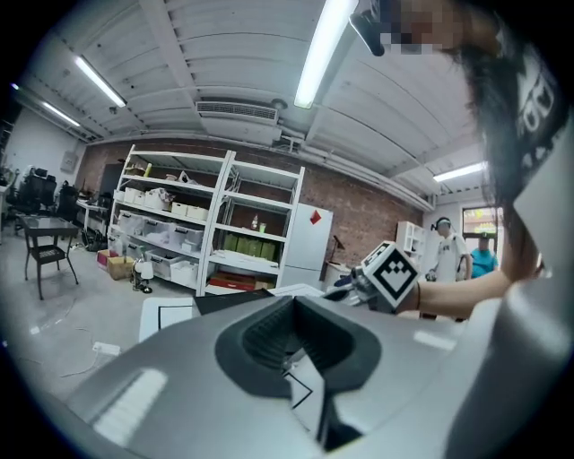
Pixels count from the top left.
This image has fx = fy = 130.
Relative to the camera, the surface at (332, 157) sits at a depth of 2.09m.
The distance from the camera to the surface at (359, 128) is 1.69m.
From the look of it, the surface at (171, 234) is 1.40m from the camera.
The estimated distance from the surface at (359, 128) to the surface at (171, 234) is 3.07m.
The estimated depth of the surface at (174, 177) from the camera is 1.51m.
The 3D distance between the surface at (332, 157) and the surface at (188, 252) comes to 2.56m.
